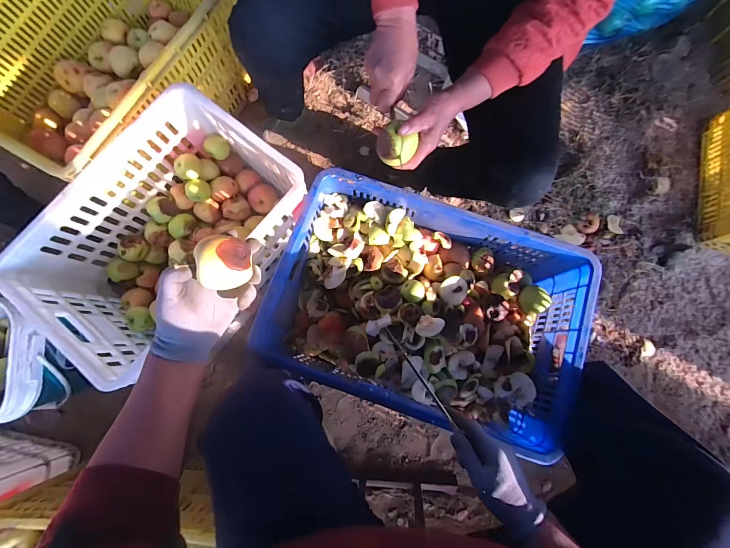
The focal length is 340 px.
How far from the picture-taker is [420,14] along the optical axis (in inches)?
24.98

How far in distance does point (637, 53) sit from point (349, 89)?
3.034 feet

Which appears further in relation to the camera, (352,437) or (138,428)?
(352,437)

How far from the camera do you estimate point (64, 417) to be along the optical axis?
0.91 metres

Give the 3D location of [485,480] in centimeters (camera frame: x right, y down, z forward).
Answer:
(15.3, 26.1, 42.4)

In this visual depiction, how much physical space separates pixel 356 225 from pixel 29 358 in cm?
70.6

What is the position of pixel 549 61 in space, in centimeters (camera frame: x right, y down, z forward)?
(28.6, -32.9, 52.0)

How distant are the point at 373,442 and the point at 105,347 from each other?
636mm

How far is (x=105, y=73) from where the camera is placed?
0.87 meters

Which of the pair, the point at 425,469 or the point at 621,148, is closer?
the point at 425,469

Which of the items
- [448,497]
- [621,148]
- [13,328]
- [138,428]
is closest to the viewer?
[138,428]

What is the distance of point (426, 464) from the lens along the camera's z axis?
2.726 feet

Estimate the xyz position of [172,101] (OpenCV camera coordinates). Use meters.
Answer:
(-0.397, -0.357, 0.692)

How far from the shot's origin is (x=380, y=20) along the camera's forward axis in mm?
490

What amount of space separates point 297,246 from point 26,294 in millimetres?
512

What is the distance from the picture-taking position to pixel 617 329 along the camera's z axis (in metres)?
0.90

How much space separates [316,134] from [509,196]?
0.67 m

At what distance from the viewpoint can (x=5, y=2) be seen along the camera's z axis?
748 mm

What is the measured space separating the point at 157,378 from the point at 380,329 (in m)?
0.44

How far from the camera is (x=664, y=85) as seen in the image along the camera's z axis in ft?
3.50

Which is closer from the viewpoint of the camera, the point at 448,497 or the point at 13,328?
the point at 13,328

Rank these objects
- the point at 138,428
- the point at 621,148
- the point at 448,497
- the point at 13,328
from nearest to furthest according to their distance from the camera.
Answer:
the point at 138,428 < the point at 13,328 < the point at 448,497 < the point at 621,148

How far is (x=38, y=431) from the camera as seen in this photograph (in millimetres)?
885
